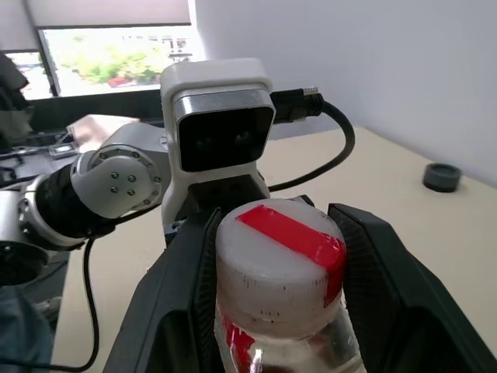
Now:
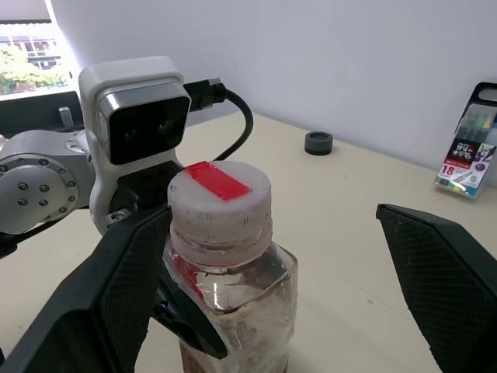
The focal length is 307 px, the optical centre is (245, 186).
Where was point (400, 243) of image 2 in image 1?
on the gripper
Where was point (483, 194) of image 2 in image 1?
out of view
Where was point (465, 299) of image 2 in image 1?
on the gripper
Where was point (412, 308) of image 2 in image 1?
on the gripper
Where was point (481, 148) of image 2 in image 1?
out of view
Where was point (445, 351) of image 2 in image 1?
on the gripper
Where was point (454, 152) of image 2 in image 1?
out of view
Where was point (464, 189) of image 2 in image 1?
out of view
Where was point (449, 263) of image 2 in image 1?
on the gripper
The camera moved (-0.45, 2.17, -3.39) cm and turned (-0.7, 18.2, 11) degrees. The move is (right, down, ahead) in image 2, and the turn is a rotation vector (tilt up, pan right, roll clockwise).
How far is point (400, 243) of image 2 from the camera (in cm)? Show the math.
Match in image 1: it moves with the camera, so can't triangulate
Depth ~ 8.9 cm
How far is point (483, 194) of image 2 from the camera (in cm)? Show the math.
Match in image 1: out of view, so can't triangulate
Depth ~ 57.3 cm
